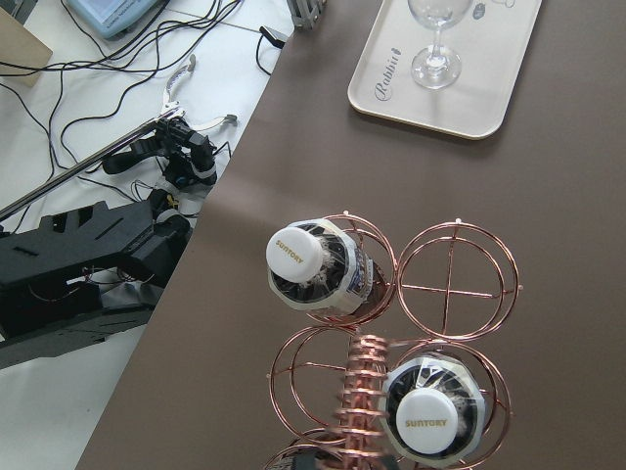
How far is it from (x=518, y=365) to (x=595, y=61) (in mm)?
420

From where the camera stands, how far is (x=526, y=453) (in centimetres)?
51.1

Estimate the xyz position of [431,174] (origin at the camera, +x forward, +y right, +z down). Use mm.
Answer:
(620, 161, -86)

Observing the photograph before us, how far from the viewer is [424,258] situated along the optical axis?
1.945 feet

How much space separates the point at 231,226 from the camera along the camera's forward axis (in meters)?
0.66

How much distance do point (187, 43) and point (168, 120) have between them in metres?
0.27

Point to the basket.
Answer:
[364,387]

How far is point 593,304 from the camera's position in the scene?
0.54 meters

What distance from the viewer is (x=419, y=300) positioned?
1.906 ft

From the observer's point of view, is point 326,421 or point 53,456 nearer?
point 326,421

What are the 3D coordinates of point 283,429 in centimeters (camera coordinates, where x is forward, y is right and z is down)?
(57.5, -3.8, 24.2)

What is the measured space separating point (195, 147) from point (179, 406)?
38.1 centimetres

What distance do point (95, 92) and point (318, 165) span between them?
1.817ft

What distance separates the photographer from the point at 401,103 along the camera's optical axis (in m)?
0.66

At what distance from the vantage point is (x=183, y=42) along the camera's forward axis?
903 mm

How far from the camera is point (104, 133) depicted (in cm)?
88.9

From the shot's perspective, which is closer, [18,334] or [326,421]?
[326,421]

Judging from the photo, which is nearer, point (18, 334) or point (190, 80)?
point (18, 334)
